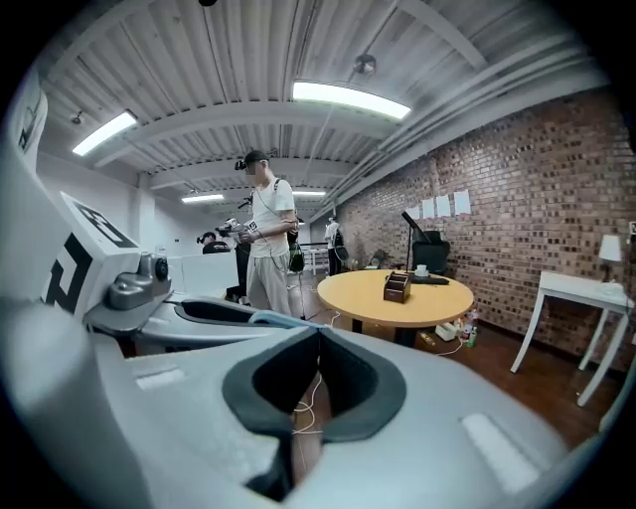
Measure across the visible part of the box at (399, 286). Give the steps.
Actual size ~ 12.9 cm
Endpoints: (384, 284), (410, 288)
Apparent size = sqrt((410 - 384)**2 + (288 - 284)**2) = 26 px
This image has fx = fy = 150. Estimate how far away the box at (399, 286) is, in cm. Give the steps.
Distance from the camera = focal length * actual size / apparent size = 150 * 12.9 / 26 = 74.4 cm
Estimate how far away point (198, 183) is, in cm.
332.0
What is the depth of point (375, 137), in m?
1.992
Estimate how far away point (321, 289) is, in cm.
93.2
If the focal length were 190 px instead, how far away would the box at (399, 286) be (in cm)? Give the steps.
Distance from the camera = focal length * actual size / apparent size = 190 * 12.9 / 26 = 94.3 cm
